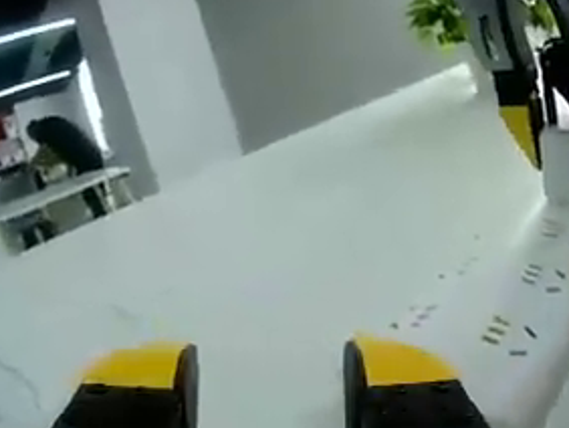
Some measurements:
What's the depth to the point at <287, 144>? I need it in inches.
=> 41.2 inches
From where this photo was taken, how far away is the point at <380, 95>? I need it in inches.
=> 109.6 inches
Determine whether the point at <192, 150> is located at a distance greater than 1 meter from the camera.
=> yep
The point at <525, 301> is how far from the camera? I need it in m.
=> 0.174 meters
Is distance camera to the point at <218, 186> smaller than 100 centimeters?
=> yep
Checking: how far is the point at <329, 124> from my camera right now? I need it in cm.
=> 114.9 centimeters
